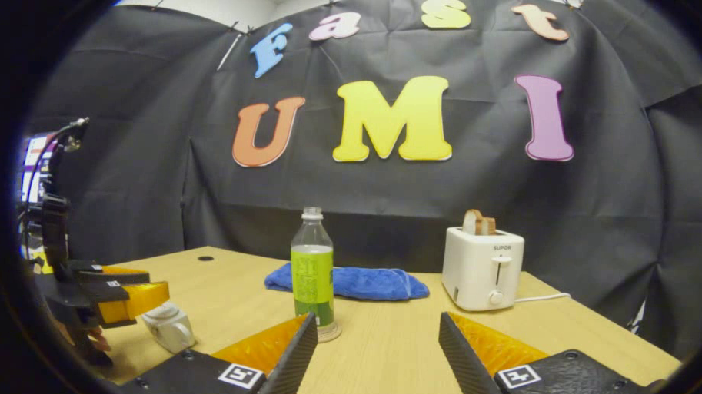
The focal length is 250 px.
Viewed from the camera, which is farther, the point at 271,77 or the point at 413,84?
the point at 271,77

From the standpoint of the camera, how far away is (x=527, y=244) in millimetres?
527

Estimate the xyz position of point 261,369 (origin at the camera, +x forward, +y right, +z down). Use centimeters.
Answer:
(7.3, -4.1, 8.1)

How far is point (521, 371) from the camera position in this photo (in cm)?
4.9

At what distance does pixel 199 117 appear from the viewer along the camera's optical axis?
107.0 centimetres

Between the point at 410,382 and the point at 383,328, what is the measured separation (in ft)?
0.497

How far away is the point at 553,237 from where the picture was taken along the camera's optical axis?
49.1 cm

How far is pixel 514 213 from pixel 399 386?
555 millimetres

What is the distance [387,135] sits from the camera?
689 mm

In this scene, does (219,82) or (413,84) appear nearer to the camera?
(413,84)

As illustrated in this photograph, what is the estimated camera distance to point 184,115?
0.983m

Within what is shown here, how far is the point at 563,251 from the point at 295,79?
1163 millimetres

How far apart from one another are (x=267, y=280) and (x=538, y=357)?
539 millimetres

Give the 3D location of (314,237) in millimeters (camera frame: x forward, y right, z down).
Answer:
(331, -52, 63)

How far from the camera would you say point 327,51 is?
2.788ft

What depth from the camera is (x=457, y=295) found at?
15.89 inches

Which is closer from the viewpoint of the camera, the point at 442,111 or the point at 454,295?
the point at 454,295

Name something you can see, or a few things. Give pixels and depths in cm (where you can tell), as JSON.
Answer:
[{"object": "teapot", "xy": [169, 325]}, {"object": "bottle", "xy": [312, 283], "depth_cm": 31.8}]
